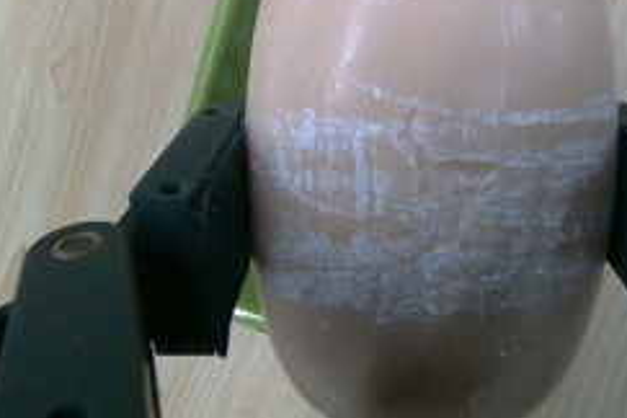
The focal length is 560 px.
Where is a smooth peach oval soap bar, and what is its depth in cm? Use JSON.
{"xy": [432, 112], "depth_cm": 7.1}
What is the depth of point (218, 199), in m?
0.077
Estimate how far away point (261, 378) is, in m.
0.213
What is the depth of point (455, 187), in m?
0.073
